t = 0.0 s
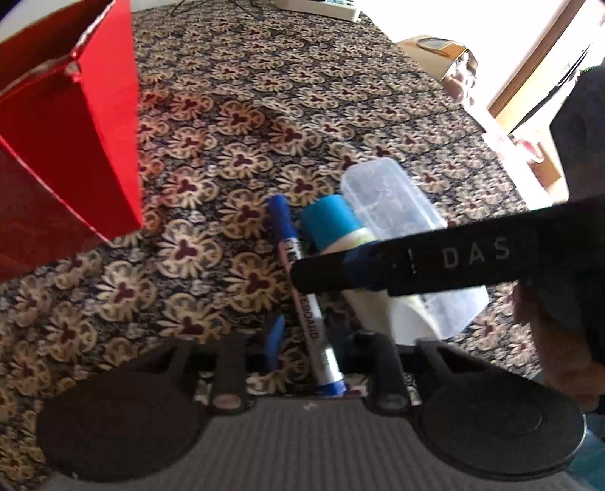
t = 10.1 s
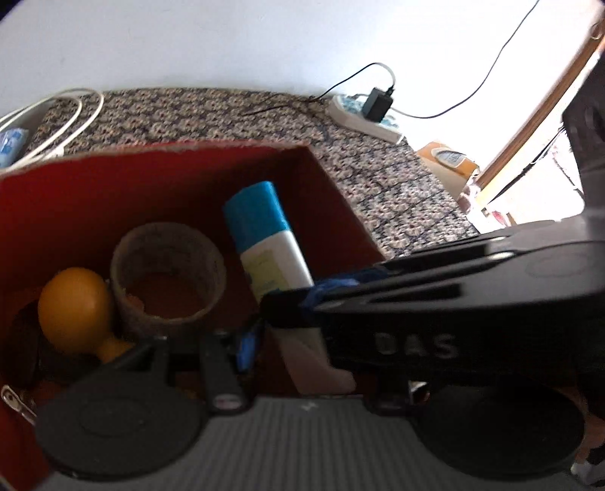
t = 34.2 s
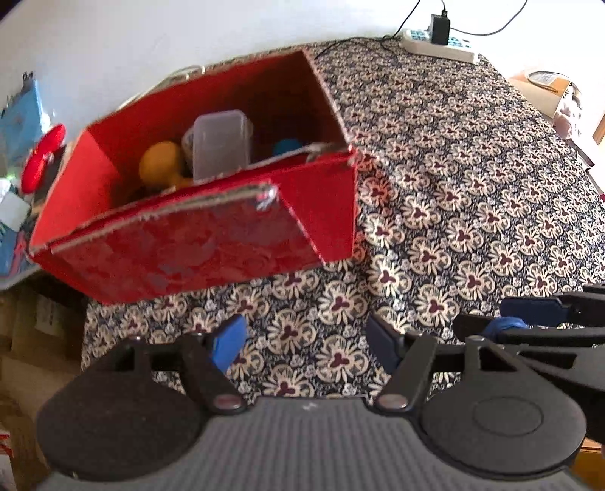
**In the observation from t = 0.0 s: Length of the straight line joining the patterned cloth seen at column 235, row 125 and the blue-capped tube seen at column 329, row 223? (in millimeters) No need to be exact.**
Roughly 133 millimeters.

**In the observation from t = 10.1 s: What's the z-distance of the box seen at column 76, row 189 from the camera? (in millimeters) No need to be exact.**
The box seen at column 76, row 189 sits about 130 millimeters away.

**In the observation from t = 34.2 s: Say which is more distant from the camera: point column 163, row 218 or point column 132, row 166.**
I'd go with point column 132, row 166.

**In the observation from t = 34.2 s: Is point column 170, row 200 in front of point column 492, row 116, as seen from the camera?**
Yes.

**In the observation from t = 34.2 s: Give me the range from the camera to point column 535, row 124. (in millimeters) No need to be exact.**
It's 345 millimeters away.

